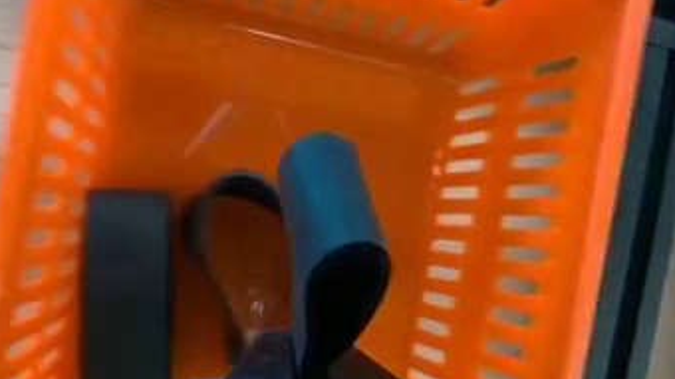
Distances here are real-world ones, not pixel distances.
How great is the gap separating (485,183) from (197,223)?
0.234 feet

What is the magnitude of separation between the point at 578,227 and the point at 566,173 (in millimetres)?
12

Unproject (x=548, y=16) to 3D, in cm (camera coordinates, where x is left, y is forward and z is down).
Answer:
(-4.5, 15.2, -3.7)

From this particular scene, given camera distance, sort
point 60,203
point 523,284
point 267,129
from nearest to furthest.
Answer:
point 60,203
point 523,284
point 267,129

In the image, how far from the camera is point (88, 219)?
0.14m

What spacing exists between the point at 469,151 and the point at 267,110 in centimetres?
5.3

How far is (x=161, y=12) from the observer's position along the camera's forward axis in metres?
0.16

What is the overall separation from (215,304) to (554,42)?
0.330 feet

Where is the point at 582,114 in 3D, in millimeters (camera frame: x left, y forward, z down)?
(-50, 143, -15)

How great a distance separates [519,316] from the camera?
146 millimetres

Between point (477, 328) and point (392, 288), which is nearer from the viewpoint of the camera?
point (477, 328)

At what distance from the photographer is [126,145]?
0.16 m

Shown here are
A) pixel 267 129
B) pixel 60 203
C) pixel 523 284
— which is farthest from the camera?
pixel 267 129

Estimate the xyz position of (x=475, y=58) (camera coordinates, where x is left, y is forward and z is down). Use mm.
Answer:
(-34, 174, -33)

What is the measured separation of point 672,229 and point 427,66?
0.08 meters

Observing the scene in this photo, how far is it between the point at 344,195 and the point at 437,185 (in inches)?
4.17

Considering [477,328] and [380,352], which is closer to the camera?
[477,328]

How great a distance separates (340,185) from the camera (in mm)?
79

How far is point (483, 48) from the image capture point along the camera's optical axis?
0.17 metres

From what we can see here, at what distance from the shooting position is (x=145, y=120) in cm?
15.8

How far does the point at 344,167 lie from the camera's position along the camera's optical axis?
0.08 metres

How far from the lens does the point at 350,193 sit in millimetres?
78
